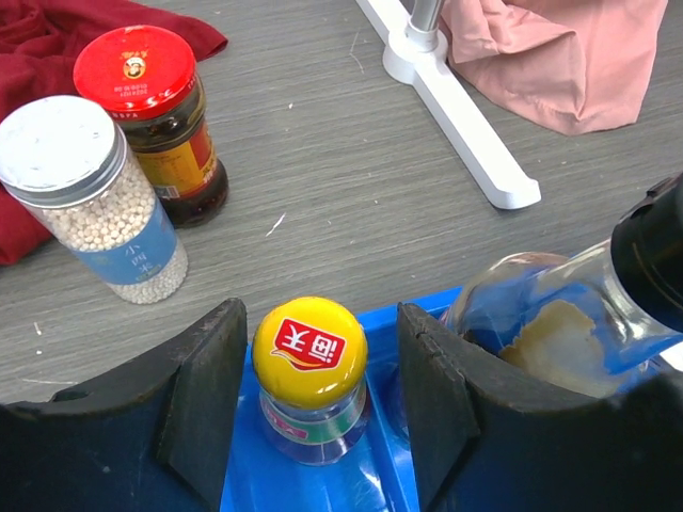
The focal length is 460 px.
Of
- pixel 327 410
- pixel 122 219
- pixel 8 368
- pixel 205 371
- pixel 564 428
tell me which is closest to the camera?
pixel 564 428

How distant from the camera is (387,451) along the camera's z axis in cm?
27.1

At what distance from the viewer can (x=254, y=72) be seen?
1.419 ft

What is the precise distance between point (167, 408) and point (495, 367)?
6.2cm

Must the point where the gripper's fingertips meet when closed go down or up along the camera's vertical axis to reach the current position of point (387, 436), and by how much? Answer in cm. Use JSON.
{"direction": "down", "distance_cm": 9.5}

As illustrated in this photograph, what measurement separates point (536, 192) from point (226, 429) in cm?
31.9

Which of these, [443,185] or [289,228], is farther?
[443,185]

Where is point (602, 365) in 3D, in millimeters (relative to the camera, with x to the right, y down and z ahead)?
(69, 29, 123)

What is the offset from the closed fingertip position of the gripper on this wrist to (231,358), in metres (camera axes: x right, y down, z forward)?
(-0.023, 0.009, -0.025)

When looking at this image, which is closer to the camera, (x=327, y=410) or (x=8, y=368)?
(x=327, y=410)

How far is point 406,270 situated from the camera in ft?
1.16

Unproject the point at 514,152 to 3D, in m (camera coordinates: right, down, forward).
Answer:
(0.153, -0.092, 0.410)

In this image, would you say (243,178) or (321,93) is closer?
(243,178)

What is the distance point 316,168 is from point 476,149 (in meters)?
0.13

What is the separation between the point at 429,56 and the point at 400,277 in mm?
211

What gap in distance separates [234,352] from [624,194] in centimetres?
39.0

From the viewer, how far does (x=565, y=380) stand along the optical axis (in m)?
0.13

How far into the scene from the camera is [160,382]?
80 mm

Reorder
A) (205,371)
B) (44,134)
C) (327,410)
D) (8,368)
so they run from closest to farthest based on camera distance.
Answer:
1. (205,371)
2. (327,410)
3. (44,134)
4. (8,368)

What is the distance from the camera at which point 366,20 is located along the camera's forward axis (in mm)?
472

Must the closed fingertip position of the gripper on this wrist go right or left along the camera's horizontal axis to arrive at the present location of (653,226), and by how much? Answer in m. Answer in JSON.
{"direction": "right", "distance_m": 0.067}

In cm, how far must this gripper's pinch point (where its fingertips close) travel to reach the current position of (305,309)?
1.6

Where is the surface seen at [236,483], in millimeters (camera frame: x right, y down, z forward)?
(-65, 140, 279)

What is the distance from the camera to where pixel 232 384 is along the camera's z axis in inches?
4.91

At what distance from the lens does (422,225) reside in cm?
37.3

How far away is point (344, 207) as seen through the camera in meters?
0.38

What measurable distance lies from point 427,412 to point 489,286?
0.07 m
